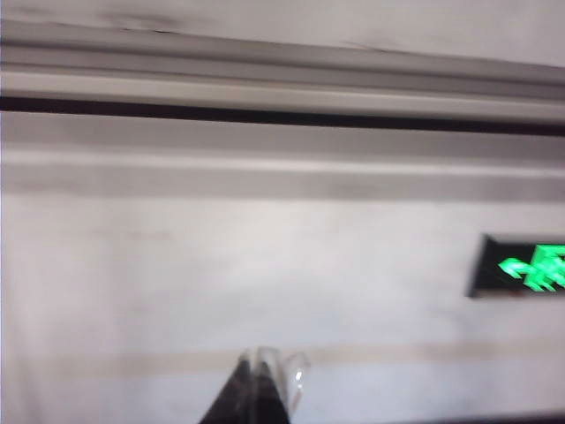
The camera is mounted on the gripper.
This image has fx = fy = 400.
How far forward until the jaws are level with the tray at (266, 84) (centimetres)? About 29.6cm.
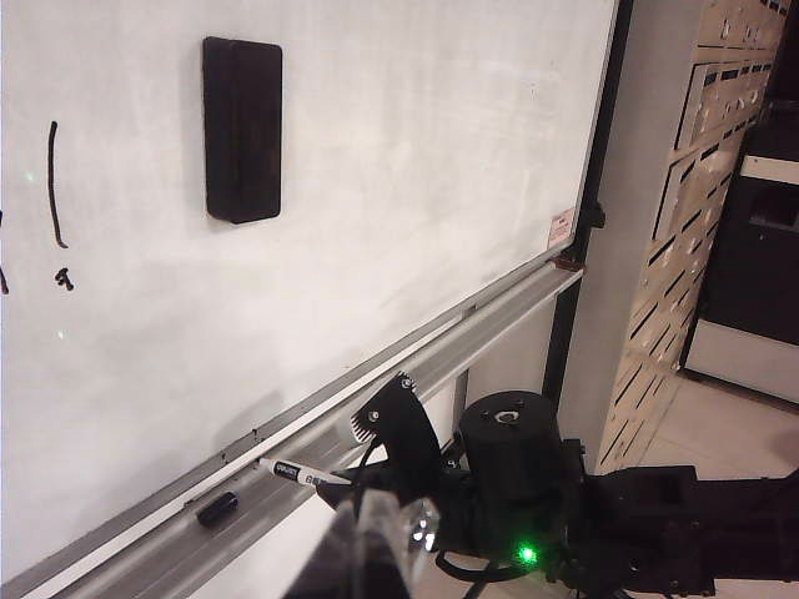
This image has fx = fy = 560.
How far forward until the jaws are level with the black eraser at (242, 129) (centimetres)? About 33.9cm.
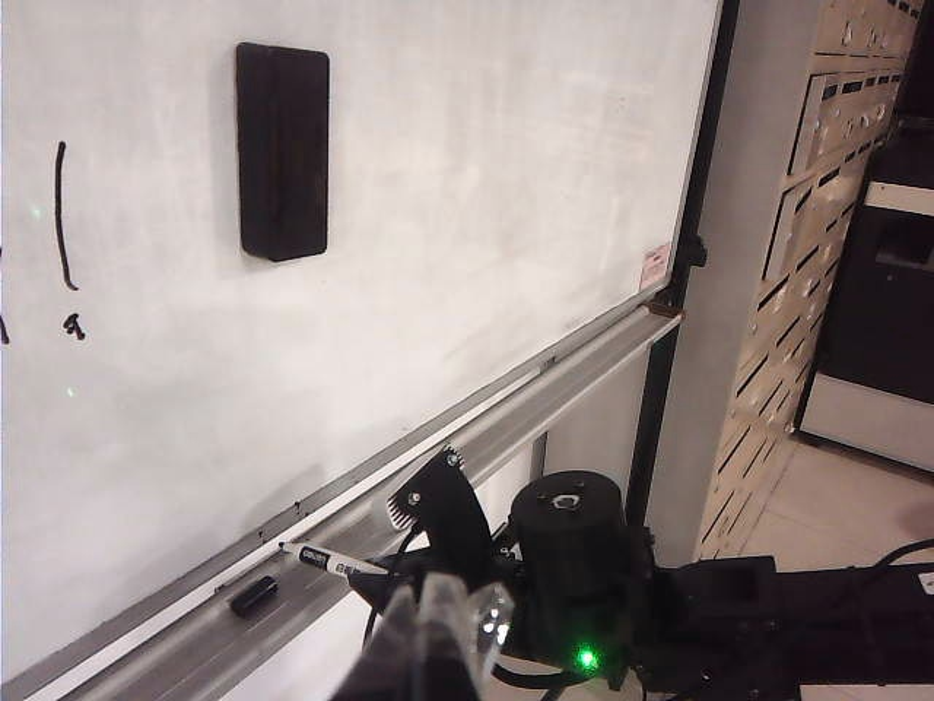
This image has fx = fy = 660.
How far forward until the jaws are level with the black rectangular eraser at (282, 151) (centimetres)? About 33.8cm.
